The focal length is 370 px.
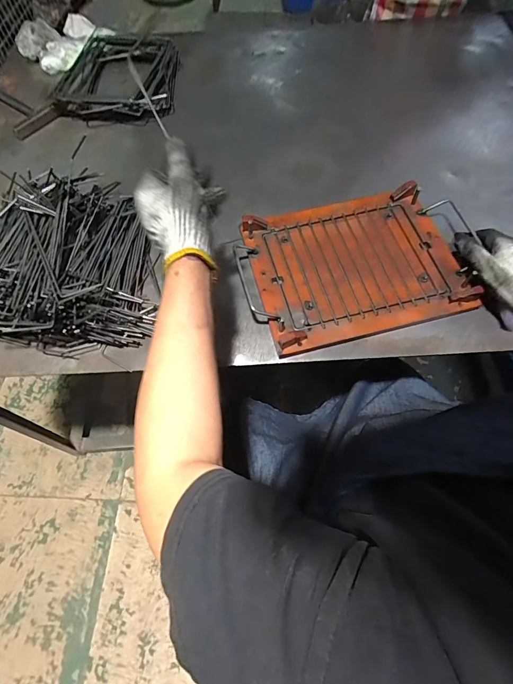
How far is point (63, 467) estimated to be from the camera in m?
1.142

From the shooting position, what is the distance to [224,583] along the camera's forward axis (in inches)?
6.51

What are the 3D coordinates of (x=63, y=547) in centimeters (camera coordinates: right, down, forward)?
(-54.6, 58.4, 104.0)

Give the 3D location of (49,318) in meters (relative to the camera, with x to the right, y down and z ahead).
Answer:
(-0.277, -0.032, 0.491)

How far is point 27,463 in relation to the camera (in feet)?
3.781

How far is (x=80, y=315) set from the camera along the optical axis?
50.6cm

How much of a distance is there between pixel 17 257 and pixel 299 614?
0.570 m

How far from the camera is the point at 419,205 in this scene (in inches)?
23.80

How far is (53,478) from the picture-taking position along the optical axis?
113.0 cm

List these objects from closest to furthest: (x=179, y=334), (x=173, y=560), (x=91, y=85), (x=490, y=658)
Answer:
1. (x=490, y=658)
2. (x=173, y=560)
3. (x=179, y=334)
4. (x=91, y=85)

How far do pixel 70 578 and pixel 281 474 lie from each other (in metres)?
0.861

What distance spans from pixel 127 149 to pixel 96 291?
36.5 centimetres

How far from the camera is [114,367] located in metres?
0.526

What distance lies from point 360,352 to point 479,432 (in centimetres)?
26.8

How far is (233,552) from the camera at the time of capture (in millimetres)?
175

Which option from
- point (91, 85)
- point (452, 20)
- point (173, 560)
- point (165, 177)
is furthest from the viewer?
point (452, 20)

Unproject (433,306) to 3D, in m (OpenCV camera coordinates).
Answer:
(0.258, -0.051, 0.534)

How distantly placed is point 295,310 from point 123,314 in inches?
9.70

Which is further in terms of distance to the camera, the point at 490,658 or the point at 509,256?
the point at 509,256

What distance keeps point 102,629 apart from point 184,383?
1.019 metres

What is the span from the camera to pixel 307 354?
52.1cm

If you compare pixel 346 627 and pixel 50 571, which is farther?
pixel 50 571

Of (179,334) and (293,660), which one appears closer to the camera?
(293,660)
